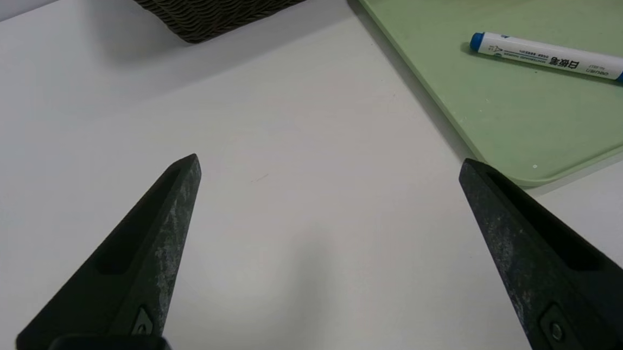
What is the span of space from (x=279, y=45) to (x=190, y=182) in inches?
10.05

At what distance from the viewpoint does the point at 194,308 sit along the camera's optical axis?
231mm

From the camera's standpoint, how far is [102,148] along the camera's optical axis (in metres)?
0.303

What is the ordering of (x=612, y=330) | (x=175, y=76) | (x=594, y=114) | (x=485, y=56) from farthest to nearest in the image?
(x=175, y=76), (x=485, y=56), (x=594, y=114), (x=612, y=330)

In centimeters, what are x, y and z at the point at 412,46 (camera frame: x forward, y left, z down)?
(31.0, -8.9, -11.3)

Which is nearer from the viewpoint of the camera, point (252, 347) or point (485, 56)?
point (252, 347)

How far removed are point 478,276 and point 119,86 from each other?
34.9 centimetres

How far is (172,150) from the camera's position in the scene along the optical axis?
29.3 cm

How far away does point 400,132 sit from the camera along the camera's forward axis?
274 millimetres

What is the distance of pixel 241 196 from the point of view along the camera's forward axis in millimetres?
265

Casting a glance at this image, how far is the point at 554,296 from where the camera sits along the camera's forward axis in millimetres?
77

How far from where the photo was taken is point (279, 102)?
30.2 cm

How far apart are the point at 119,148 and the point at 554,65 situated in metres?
0.363

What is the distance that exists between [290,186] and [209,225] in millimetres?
67

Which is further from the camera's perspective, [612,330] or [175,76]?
[175,76]

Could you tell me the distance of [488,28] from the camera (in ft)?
1.013

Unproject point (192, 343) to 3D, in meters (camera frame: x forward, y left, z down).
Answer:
(0.221, 0.077, 0.109)

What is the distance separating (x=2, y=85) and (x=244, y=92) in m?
0.274

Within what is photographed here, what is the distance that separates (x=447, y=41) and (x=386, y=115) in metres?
0.092

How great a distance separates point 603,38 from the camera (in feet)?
0.946

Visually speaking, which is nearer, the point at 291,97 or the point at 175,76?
the point at 291,97

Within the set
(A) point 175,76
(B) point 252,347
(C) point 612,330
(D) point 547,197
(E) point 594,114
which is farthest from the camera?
(A) point 175,76

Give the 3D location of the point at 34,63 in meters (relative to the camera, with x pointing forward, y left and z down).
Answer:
(0.370, 0.302, -0.122)
